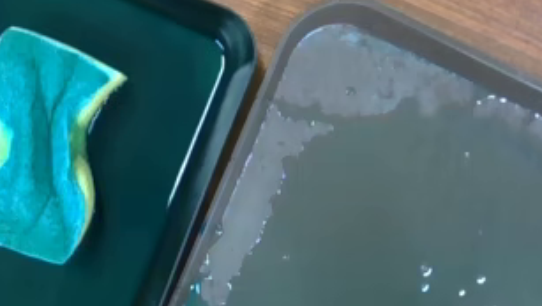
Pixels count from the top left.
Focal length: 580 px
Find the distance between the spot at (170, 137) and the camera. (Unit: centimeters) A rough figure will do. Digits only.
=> 34
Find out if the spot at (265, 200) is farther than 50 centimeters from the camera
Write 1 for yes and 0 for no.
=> 0
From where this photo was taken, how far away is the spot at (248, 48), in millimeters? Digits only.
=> 328
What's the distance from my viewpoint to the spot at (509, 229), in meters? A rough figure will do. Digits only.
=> 0.40
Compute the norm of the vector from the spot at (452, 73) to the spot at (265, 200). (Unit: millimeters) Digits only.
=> 144
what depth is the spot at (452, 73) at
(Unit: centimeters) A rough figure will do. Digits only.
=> 38
